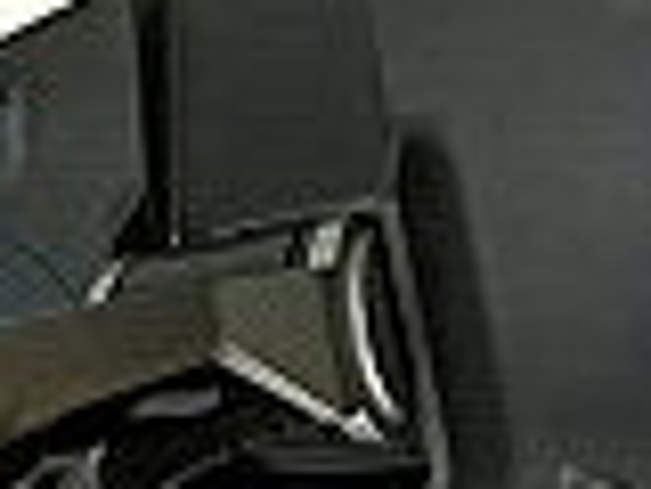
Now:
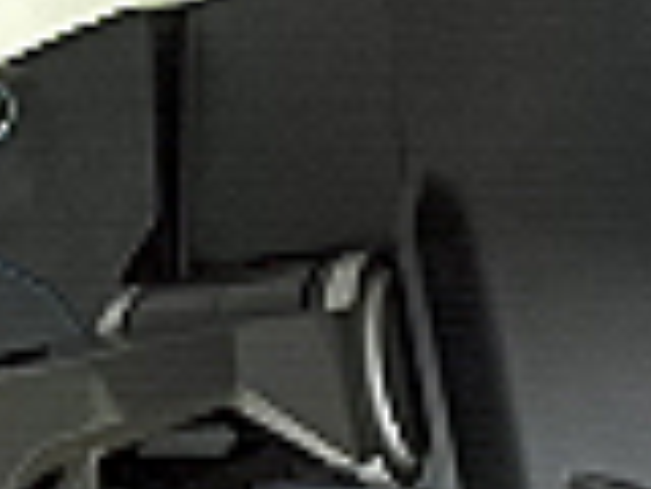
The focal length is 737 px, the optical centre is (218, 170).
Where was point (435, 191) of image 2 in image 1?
[418, 144]
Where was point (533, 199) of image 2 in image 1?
[513, 154]
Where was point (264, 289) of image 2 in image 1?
[248, 255]
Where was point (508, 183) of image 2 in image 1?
[489, 139]
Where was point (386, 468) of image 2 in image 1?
[370, 419]
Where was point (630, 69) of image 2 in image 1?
[605, 22]
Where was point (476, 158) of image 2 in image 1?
[456, 117]
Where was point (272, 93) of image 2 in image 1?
[256, 64]
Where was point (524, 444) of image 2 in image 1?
[511, 393]
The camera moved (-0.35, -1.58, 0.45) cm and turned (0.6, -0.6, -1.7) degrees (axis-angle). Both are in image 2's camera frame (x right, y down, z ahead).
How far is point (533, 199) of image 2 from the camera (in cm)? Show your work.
Match in image 1: (513, 154)
Lens distortion: small
Without the rotation = (513, 154) rotated by (-0.6, 0.6, 1.7) degrees = (522, 171)
Shift in y = 171 - 199 = -28 px
Pixels from centre = 171 - 170 = 1 px
Depth = (focal length × move down - pixels from centre × move ahead) / shift = (737 × (-1.58) - 1 × 0.45) / (-28) = (-1164.46 - 0.45) / (-28) = -1164.91 / (-28) = 41.6 cm
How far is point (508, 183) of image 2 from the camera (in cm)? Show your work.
Match in image 1: (489, 139)
Lens distortion: small
Without the rotation = (489, 139) rotated by (-0.6, 0.6, 1.7) degrees = (498, 155)
Shift in y = 155 - 183 = -28 px
Pixels from centre = 155 - 170 = -15 px
Depth = (focal length × move down - pixels from centre × move ahead) / shift = (737 × (-1.58) - (-15) × 0.45) / (-28) = (-1164.46 - (-6.75)) / (-28) = -1157.71 / (-28) = 41.3 cm
